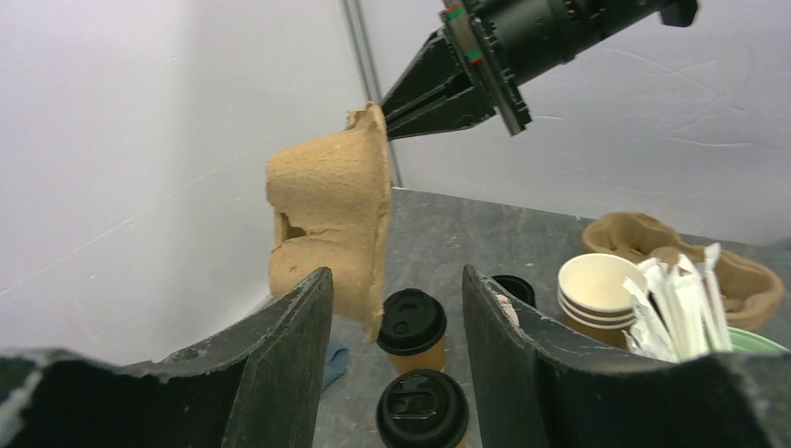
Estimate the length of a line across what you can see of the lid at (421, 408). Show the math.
Real size ≈ 8.4 cm
Edges: (377, 408), (467, 408)
Apparent size = 467 - 377 = 90 px
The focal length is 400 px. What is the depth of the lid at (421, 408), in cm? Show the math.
Depth = focal length × real size / apparent size = 400 × 8.4 / 90 = 37.3 cm
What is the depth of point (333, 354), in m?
0.562
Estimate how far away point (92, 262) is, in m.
0.504
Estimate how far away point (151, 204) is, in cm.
54.8
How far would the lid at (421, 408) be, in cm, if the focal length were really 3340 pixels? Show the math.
Depth = focal length × real size / apparent size = 3340 × 8.4 / 90 = 311.7 cm
